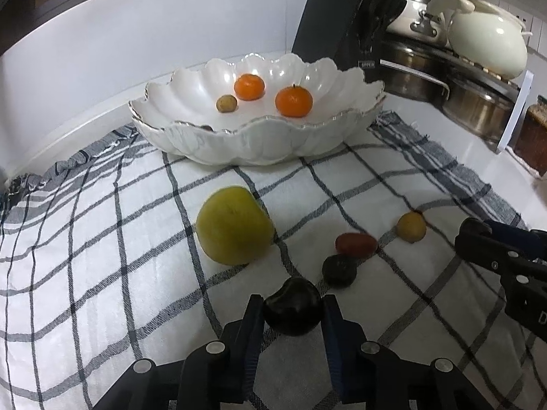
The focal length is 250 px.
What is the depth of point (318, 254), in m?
0.168
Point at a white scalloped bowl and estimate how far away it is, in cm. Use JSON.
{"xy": [253, 135], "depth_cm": 15.6}
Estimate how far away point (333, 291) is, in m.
0.151
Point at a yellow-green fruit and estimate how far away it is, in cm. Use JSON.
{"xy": [235, 231], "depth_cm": 13.3}
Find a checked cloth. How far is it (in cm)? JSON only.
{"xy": [95, 276], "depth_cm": 14.9}
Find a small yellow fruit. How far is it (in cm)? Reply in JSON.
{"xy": [412, 227], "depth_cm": 16.7}
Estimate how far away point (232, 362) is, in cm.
7.1
